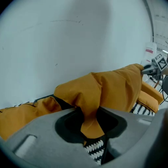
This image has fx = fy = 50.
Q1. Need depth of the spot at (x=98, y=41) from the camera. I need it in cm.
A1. 18.1cm

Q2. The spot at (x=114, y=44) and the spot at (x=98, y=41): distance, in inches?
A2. 5.0in

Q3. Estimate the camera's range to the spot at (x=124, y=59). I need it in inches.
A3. 12.5in

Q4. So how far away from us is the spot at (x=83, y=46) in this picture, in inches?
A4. 6.9in

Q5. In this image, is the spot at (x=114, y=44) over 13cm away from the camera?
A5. Yes

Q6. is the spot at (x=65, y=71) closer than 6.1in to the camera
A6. No

